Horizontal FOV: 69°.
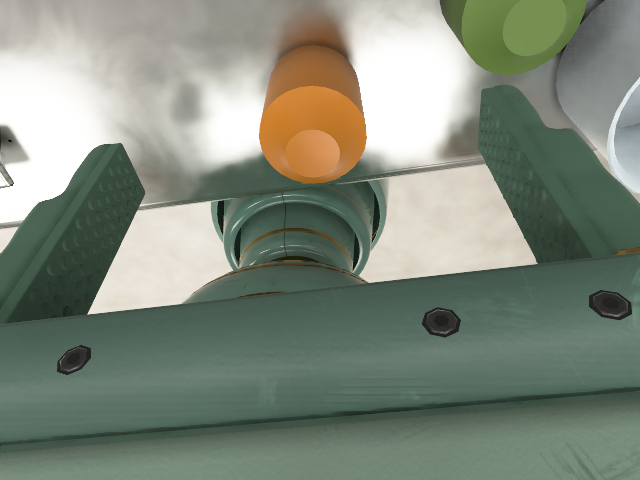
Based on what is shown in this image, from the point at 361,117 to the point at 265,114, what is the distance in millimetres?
58

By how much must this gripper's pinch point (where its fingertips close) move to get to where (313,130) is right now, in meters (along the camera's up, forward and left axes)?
(0.033, 0.121, -0.002)

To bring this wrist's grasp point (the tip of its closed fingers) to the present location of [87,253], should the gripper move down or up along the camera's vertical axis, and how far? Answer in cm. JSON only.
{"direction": "down", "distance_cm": 3.4}

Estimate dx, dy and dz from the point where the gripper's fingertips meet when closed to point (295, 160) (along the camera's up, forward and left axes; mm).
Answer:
(17, 134, 9)

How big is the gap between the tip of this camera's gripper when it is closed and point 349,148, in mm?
144

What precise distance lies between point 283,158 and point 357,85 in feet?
0.263

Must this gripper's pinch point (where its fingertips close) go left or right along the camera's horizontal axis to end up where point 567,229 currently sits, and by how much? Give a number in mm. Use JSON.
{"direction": "right", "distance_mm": 54}

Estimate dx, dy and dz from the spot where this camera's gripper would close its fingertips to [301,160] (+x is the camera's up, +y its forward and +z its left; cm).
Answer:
(1.7, 13.4, 0.5)

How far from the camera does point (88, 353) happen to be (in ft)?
0.216

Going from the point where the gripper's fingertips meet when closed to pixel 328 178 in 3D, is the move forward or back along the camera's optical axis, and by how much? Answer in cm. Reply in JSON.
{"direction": "forward", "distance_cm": 16.2}

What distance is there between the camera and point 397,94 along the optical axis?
350 millimetres

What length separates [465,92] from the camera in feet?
1.145

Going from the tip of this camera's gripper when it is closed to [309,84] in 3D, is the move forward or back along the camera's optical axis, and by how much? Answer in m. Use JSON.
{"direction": "forward", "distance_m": 0.126}

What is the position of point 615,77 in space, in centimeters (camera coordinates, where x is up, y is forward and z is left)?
(9.4, 27.1, -17.1)

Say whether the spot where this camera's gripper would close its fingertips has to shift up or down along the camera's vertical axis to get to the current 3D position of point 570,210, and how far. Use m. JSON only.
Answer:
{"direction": "down", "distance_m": 0.025}

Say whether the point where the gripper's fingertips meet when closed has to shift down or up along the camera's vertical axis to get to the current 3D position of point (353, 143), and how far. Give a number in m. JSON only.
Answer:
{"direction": "up", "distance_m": 0.029}

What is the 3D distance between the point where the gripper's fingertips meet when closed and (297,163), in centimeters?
13.6

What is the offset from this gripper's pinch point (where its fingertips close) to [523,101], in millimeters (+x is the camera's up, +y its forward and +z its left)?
(7, -23, -61)

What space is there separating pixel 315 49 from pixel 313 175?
9.5 centimetres

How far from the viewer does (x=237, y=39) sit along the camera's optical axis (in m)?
0.324
